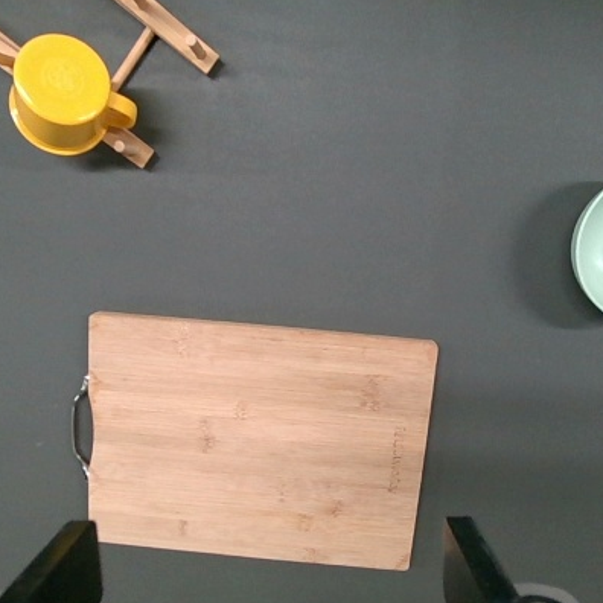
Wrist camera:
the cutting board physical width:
32.5 cm
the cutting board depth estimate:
57.7 cm
